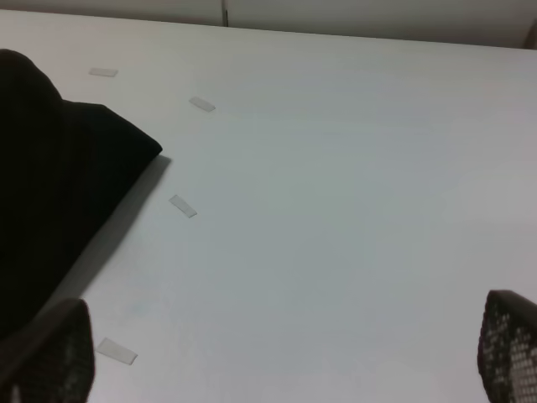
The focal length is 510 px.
Prompt: Lateral offset, tool tip to the black cloth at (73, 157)?
A: 15.2 centimeters left
B: 15.2 centimeters right
Response: A

Prompt: How far is the black cloth beyond where the jaws currently end, along the gripper axis?
A: 30.2 centimeters
B: 65.4 centimeters
C: 141.8 centimeters
Response: A

